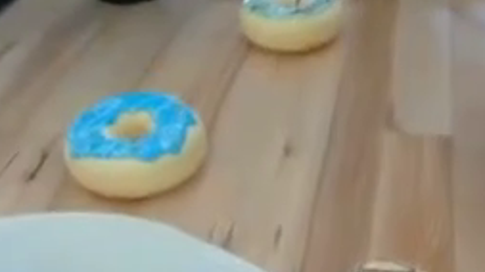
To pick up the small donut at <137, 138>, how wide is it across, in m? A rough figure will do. 0.08 meters
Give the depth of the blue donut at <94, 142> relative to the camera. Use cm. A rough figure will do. 35 centimeters
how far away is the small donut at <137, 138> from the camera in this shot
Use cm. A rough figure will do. 35 centimeters
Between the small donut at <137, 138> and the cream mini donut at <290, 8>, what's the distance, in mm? 187 millimeters
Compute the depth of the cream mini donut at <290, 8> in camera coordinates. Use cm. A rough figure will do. 47 centimeters
